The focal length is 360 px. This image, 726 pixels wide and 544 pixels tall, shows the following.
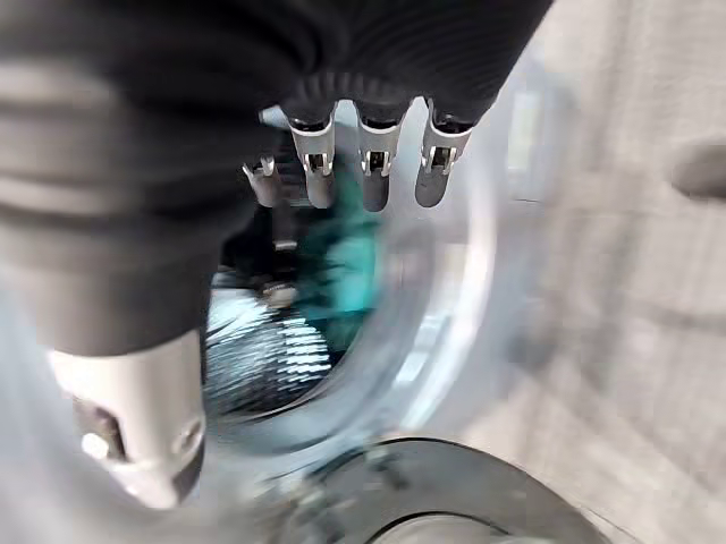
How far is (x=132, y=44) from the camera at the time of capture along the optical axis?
0.040 meters

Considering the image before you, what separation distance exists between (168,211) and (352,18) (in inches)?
1.77

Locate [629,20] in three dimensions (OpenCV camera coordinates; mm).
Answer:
(354, -335, 442)

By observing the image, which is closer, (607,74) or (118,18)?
(118,18)

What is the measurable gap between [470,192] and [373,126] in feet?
0.854

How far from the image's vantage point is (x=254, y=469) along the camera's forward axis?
303mm

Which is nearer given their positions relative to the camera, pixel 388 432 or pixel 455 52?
pixel 455 52

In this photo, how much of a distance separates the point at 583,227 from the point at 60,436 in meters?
0.612

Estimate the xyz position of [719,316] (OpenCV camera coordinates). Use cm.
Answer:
(44.8, 3.4, 42.4)

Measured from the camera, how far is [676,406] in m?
0.467

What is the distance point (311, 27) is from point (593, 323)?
0.599m

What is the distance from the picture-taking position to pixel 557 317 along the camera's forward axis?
1.838ft

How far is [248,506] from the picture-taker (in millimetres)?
296

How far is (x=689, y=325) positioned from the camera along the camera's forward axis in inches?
17.60

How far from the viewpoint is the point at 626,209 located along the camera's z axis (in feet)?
1.557

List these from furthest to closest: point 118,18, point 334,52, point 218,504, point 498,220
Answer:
point 498,220 > point 218,504 > point 334,52 > point 118,18

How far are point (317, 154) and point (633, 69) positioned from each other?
528 millimetres

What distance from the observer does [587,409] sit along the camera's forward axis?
1.799 ft

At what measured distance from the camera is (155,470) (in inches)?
2.99

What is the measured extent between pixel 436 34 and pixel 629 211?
545 millimetres

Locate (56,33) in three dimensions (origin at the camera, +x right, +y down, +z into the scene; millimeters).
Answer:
(-30, -27, 37)

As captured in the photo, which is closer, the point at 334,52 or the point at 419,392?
the point at 334,52

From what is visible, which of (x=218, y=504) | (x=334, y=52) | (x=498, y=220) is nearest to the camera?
(x=334, y=52)
